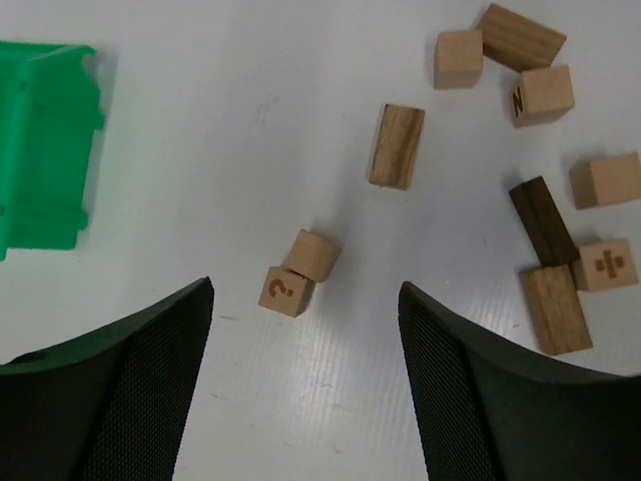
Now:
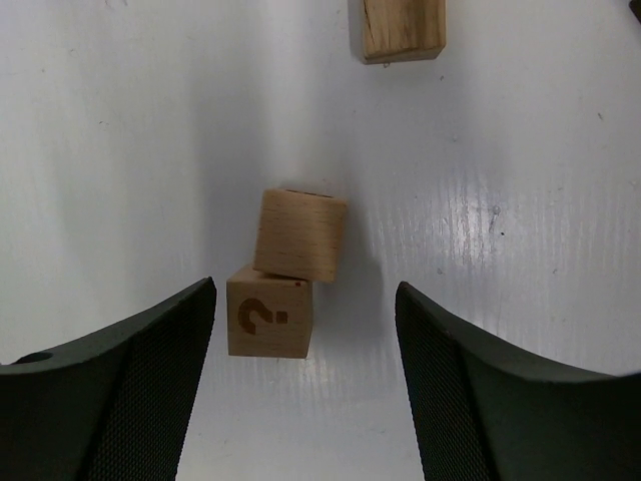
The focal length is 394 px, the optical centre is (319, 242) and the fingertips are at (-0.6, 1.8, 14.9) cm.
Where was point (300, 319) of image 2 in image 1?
[299, 296]
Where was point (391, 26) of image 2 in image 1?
[383, 171]
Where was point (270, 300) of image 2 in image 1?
[287, 282]
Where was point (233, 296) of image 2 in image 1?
[270, 275]
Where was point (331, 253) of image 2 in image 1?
[324, 268]
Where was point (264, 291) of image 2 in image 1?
[285, 277]
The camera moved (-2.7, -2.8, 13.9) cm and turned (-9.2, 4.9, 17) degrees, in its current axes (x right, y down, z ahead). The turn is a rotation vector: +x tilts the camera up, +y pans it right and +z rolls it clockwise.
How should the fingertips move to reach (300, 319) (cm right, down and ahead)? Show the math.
Same point in image 1: (299, 296)
Lens distortion: small
Without the rotation = (299, 296) rotated by (9.2, -4.9, -17) degrees = (273, 242)
Parallax in y = 242 − 319 = -77 px
Pixels from centre = 242 − 242 = 0 px
Depth = (focal length × move down − pixels from centre × move ahead) ÷ parallax = (394 × (-2.8) − 0 × 13.9) ÷ (-77) = (-1103.2 − 0) ÷ (-77) = -1103.2 ÷ (-77) = 14.3 cm
Right of the camera = (x − centre x) × depth ÷ focal length = (300 − 319) × 14.3 ÷ 394 = -0.7 cm
Down from the camera = (y − centre y) × depth ÷ focal length = (319 − 242) × 14.3 ÷ 394 = 2.8 cm
Offset = (right, down, depth) − fingertips = (-0.7, 2.8, 14.3) − (-0.6, 1.8, 14.9) = (-0.1, 1.0, -0.6) cm
Between the fingers? yes
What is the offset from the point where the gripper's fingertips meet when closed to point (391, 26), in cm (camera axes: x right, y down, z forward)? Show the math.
Same point in image 1: (383, 171)
Lens distortion: small
Without the rotation = (383, 171) rotated by (9.2, -4.9, -17) degrees = (317, 93)
Parallax in x = 317 − 391 = -74 px
Pixels from centre = 317 − 319 = -2 px
Depth = (focal length × move right − pixels from centre × move ahead) ÷ parallax = (394 × (-2.7) − (-2) × 13.9) ÷ (-74) = (-1063.8 − (-27.8)) ÷ (-74) = -1036 ÷ (-74) = 14.0 cm
Right of the camera = (x − centre x) × depth ÷ focal length = (391 − 319) × 14.0 ÷ 394 = 2.6 cm
Down from the camera = (y − centre y) × depth ÷ focal length = (26 − 242) × 14.0 ÷ 394 = -7.7 cm
Offset = (right, down, depth) − fingertips = (2.6, -7.7, 14.0) − (-0.6, 1.8, 14.9) = (3.2, -9.5, -0.9) cm
Between the fingers? no
